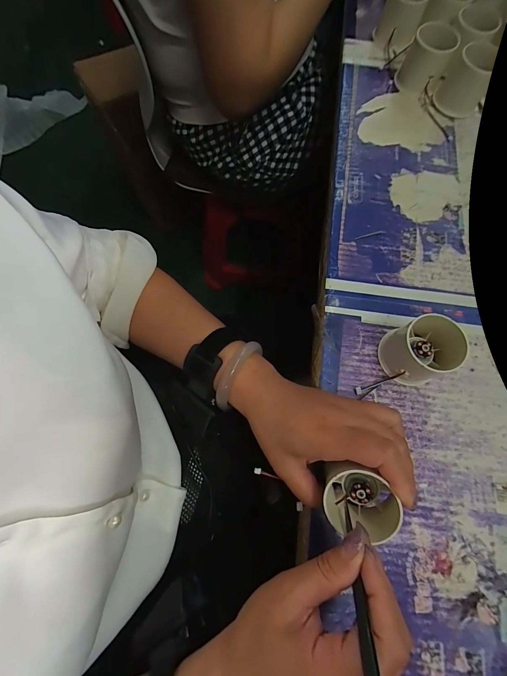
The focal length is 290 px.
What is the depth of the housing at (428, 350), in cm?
26.7
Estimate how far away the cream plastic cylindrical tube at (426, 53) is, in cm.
36.8
